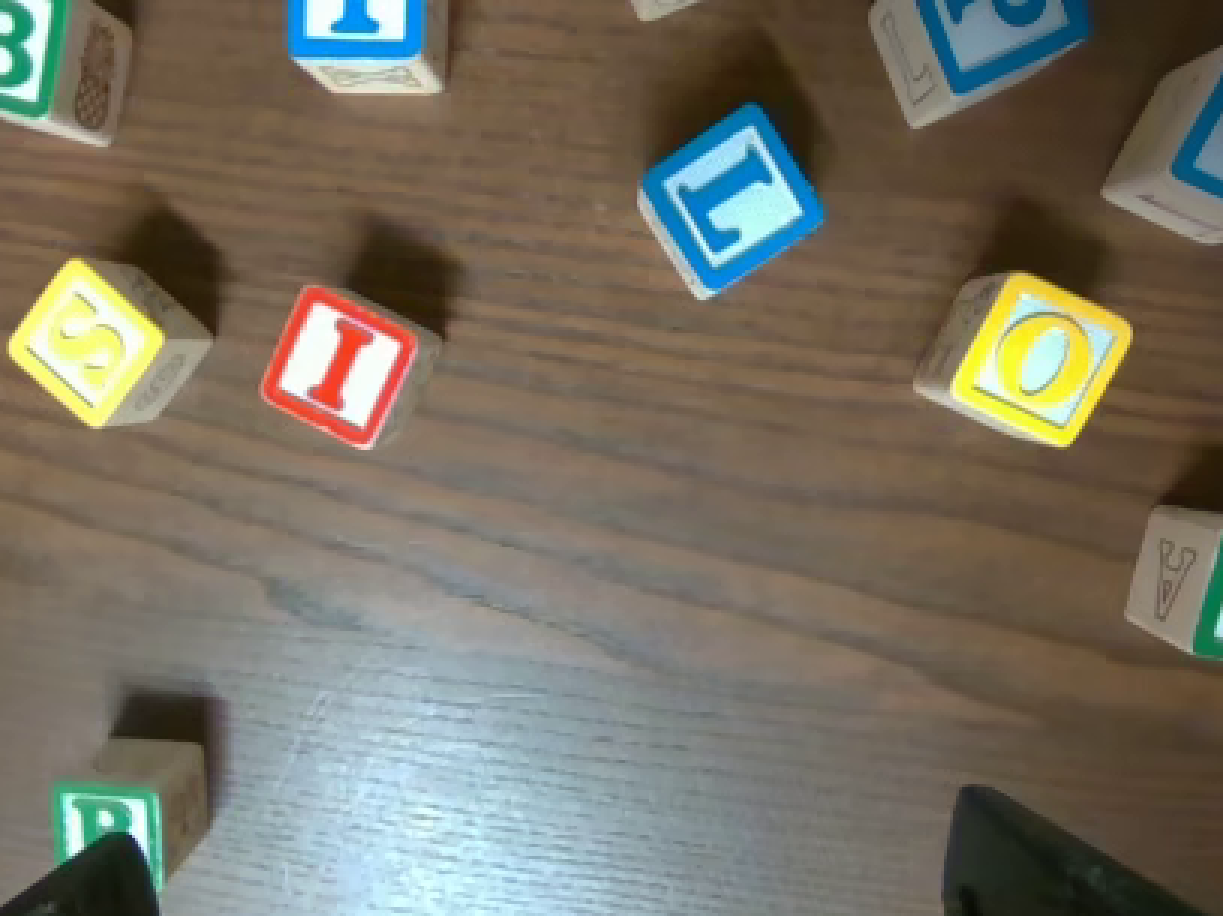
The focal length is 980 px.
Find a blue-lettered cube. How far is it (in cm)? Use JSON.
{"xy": [731, 208], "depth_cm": 21.1}
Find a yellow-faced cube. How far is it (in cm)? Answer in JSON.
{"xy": [1026, 349], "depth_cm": 21.0}
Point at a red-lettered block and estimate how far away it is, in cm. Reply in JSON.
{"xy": [359, 355], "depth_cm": 22.5}
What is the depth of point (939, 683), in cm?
25.5
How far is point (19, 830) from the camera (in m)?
0.292
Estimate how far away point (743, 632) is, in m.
0.258
